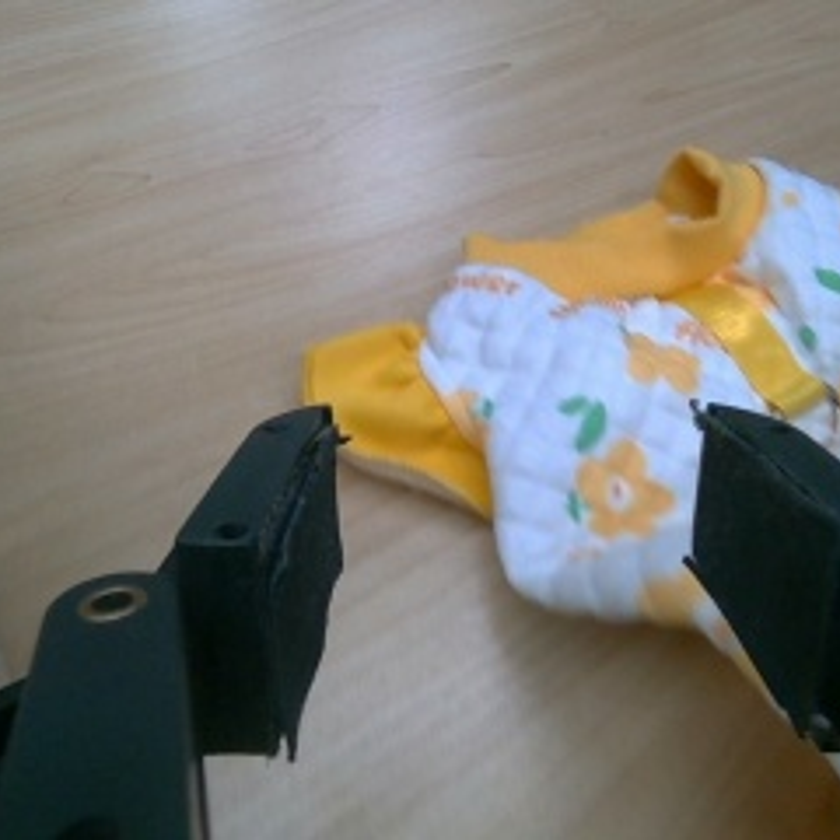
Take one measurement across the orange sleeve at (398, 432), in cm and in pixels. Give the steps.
Physical size ≈ 2.9 cm
Opposite edges: (345, 458), (443, 411)
Size in the image = √((443 − 345)² + (458 − 411)²) = 109 px
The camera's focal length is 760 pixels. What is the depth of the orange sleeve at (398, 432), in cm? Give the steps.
Distance from the camera = focal length × physical size ÷ size in the image = 760 × 2.9 ÷ 109 = 20.2 cm
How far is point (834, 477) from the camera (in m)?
0.080
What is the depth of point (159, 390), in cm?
22.0
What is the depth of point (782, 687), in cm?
8.1
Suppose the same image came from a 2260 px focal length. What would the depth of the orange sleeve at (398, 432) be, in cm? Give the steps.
Distance from the camera = focal length × physical size ÷ size in the image = 2260 × 2.9 ÷ 109 = 60.1 cm
